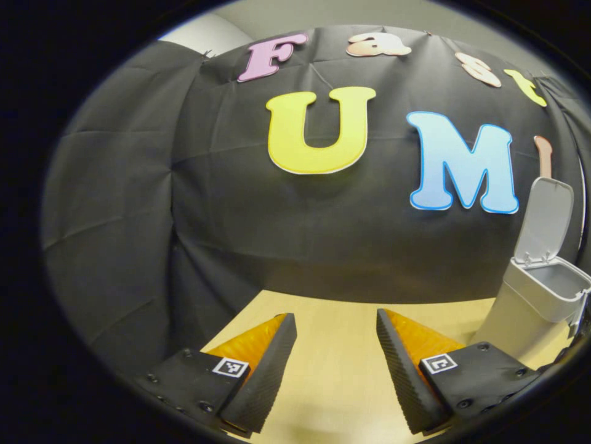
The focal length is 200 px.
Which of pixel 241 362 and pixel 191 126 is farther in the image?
pixel 191 126

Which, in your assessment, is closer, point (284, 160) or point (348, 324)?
point (348, 324)

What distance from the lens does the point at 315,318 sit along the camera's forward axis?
52.7 centimetres

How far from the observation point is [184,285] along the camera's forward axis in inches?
33.94

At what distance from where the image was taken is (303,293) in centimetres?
63.2

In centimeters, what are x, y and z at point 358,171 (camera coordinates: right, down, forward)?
(16.8, -16.1, 50.3)

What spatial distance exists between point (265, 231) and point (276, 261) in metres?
0.12

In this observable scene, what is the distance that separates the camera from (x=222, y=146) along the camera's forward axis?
25.91 inches

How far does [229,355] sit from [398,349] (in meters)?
0.09

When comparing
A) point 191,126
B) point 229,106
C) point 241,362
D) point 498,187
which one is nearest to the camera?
point 241,362

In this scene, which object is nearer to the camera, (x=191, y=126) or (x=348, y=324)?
(x=348, y=324)

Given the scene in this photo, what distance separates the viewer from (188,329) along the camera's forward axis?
841 millimetres

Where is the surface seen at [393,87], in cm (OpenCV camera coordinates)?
(27.0, -48.2, 41.7)

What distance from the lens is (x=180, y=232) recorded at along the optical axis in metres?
0.81

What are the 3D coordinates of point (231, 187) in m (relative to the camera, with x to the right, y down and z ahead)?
(-0.228, -0.135, 0.662)

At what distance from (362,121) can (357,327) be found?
67.4 cm

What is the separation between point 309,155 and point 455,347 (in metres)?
0.57

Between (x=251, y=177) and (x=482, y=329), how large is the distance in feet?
2.67

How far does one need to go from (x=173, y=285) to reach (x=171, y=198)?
48.2cm

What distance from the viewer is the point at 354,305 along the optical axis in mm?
571

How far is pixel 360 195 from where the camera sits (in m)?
0.51

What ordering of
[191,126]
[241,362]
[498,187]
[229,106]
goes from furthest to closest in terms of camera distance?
[191,126]
[229,106]
[498,187]
[241,362]

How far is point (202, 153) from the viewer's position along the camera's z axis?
0.70 m
